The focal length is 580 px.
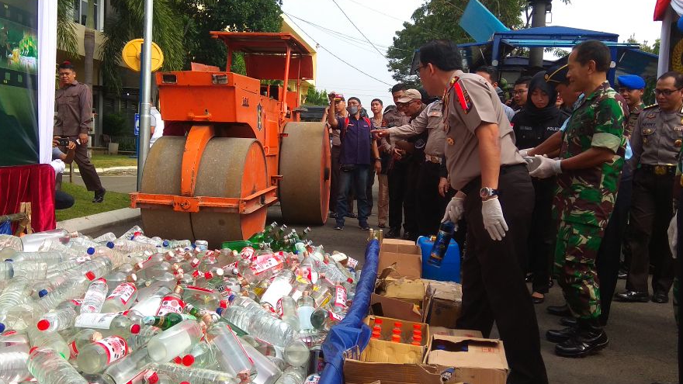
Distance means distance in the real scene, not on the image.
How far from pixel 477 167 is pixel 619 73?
10.3 meters

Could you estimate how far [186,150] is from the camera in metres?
6.20

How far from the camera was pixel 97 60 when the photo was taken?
2585 centimetres

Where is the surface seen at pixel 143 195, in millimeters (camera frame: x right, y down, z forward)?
(-2125, 42, 6131)

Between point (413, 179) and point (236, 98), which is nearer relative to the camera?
point (236, 98)

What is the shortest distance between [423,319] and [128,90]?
28.5 metres

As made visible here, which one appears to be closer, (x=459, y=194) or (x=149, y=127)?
(x=459, y=194)

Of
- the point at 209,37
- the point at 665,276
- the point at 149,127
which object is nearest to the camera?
the point at 665,276

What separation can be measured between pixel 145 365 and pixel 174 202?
329 centimetres

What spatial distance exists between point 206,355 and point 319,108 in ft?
50.7

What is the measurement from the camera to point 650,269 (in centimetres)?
728

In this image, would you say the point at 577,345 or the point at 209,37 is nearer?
the point at 577,345

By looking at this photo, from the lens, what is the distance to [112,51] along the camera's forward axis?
73.2ft

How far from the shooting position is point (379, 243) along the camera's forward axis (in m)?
5.50

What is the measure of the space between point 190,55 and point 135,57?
625 inches

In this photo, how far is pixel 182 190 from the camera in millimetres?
6079

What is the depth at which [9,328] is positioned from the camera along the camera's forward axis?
3.12 metres

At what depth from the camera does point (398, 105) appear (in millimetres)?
8125

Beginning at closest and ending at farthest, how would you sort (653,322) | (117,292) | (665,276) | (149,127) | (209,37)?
1. (117,292)
2. (653,322)
3. (665,276)
4. (149,127)
5. (209,37)

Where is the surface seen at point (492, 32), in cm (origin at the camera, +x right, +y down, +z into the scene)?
(333, -351, 1283)

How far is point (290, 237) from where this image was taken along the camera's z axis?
20.0 ft

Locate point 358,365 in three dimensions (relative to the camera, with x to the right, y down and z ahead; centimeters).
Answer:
(8, 85, 282)

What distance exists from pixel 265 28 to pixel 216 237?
21979 millimetres
